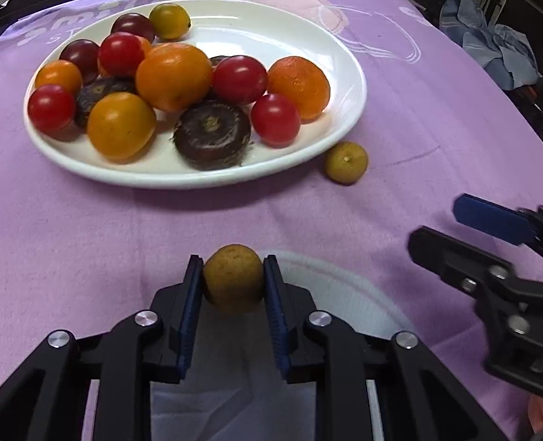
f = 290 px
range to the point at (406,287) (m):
0.15
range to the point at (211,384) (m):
0.11
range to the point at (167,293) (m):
0.09
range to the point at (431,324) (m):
0.14
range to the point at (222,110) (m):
0.14
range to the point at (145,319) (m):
0.08
